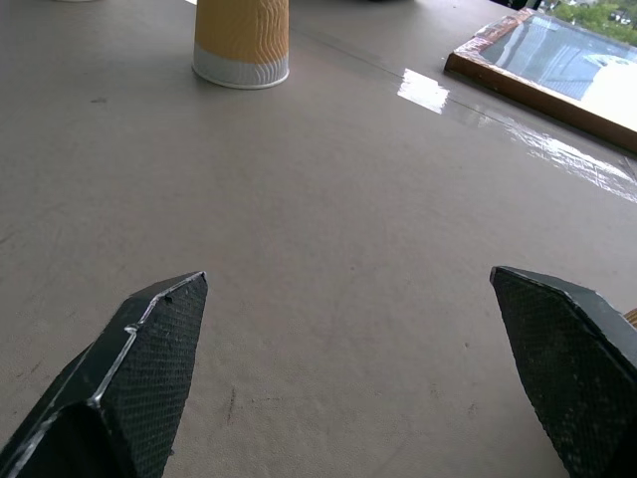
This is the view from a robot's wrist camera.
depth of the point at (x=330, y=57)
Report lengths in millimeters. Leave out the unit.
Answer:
337
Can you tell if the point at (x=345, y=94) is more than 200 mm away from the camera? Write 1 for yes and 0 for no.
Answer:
1
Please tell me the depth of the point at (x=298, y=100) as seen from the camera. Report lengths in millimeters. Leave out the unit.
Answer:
278
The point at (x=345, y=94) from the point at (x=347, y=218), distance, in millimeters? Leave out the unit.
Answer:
136
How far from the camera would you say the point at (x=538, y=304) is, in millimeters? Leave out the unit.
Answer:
80
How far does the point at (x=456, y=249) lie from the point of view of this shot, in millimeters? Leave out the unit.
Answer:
199
